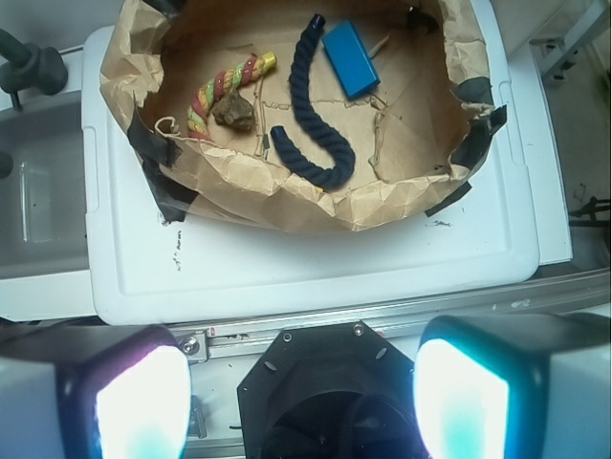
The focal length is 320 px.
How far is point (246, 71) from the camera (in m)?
0.284
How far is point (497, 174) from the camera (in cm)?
29.1
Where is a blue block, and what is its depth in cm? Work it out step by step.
Position in the image: (350, 59)
Edge pixels: (332, 68), (366, 52)
Apparent size = √((366 - 332)² + (68 - 52)²) = 38 px
Physical size ≈ 3.3 cm
Distance = focal length × physical size / apparent size = 320 × 3.3 / 38 = 27.8 cm
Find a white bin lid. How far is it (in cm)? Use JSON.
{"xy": [316, 267], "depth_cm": 29.0}
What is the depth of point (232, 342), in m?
0.290
